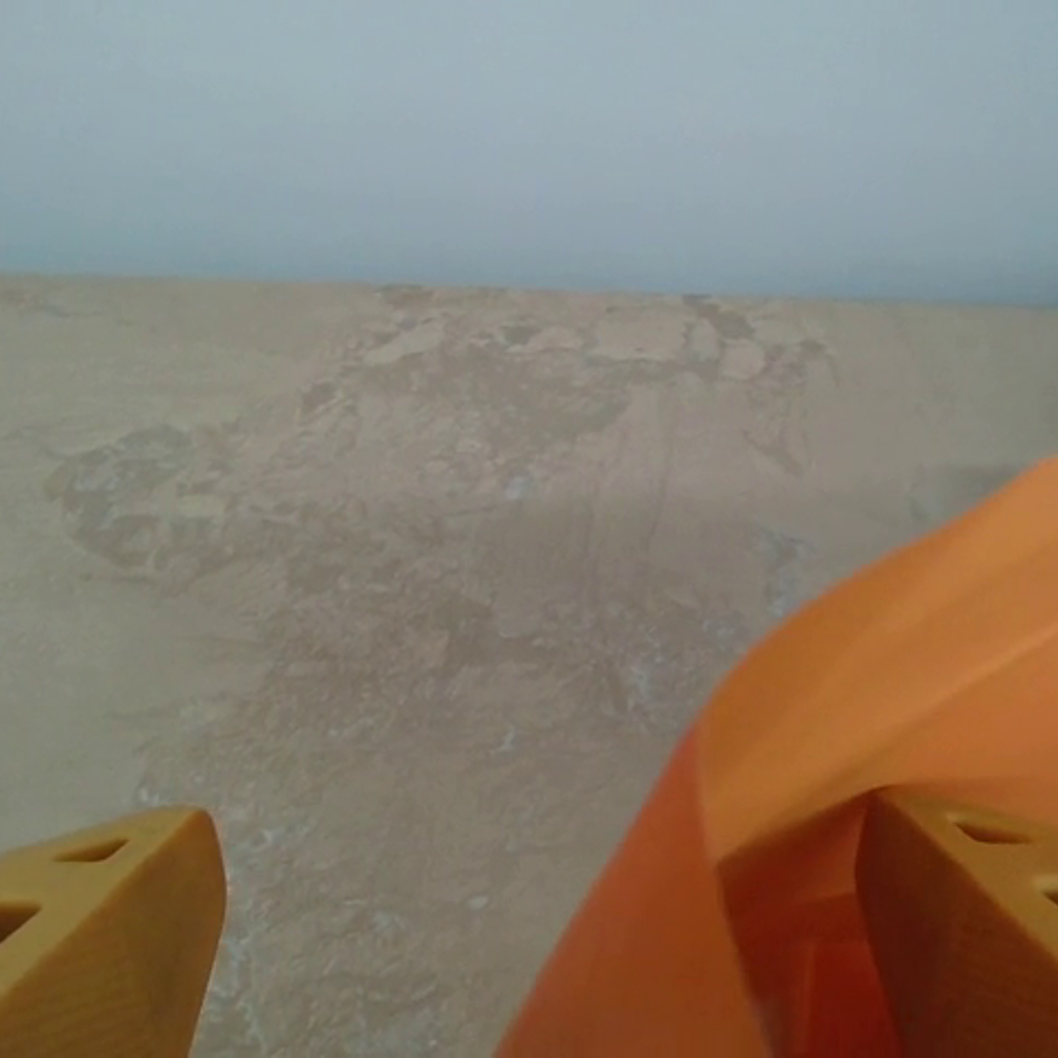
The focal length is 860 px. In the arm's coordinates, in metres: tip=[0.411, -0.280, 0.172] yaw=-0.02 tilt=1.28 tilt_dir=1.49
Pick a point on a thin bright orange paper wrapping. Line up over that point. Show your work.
Thin bright orange paper wrapping: pixel (1032, 662)
Going straight down, the gripper lands: below the image
Gap right in the image: about 0.045 m
Gap up in the image: about 0.008 m
Image right, in the arm's axes = (cos(yaw), sin(yaw)) = (cos(-0.02), sin(-0.02)) = (1.000, -0.020)
Image up, in the arm's axes = (-sin(yaw), cos(yaw)) = (0.020, 1.000)
Move = gap right * image right + gap up * image up = 0.045 * (1.000, -0.020) + 0.008 * (0.020, 1.000) = (0.045, 0.007) m
New position = tip + move = (0.411, -0.280) + (0.045, 0.007) = (0.456, -0.273) m
Distance to move = sqrt(0.045^2 + 0.007^2) = 0.046 m
Lined up before moving (within 0.02 m)? 0.046 >= 0.02, so no
